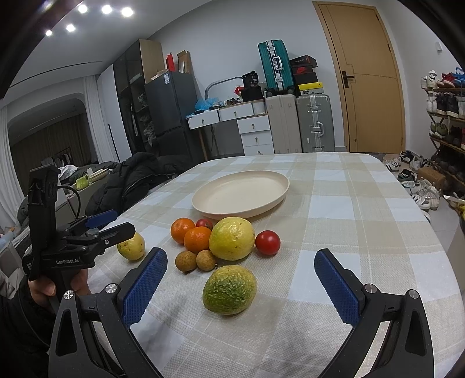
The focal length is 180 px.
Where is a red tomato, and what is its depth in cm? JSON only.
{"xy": [267, 240], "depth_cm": 20.4}
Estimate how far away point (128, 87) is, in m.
2.063
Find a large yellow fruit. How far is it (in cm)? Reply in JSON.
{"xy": [231, 242], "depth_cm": 19.0}
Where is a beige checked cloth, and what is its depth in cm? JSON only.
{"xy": [343, 203], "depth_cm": 27.6}
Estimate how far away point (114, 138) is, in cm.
261.7
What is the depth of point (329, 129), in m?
1.521
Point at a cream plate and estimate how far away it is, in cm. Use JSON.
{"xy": [249, 193], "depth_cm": 38.2}
